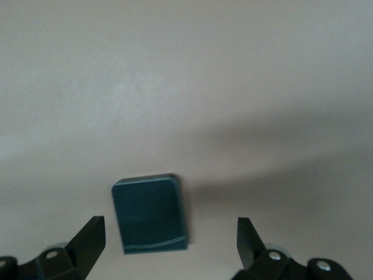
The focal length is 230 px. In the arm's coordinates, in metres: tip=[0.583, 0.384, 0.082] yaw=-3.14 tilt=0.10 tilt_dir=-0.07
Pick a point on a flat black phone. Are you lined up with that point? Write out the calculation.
Flat black phone: pixel (150, 215)
Where the gripper would land: (185, 187)
Gap right in the image ~ -0.036 m
Gap up in the image ~ -0.026 m
Image right, in the arm's axes = (cos(yaw), sin(yaw)) = (cos(-3.14), sin(-3.14)) = (-1.000, -0.002)
Image up, in the arm's axes = (-sin(yaw), cos(yaw)) = (0.002, -1.000)
Move = gap right * image right + gap up * image up = -0.036 * (-1.000, -0.002) + (-0.026) * (0.002, -1.000) = (0.036, 0.026) m
Goal = tip + move = (0.583, 0.384) + (0.036, 0.026) = (0.619, 0.410) m
Distance to move = sqrt(0.036**2 + 0.026**2) = 0.044 m
Lined up (within 0.02 m)? 0.044 >= 0.02, so no
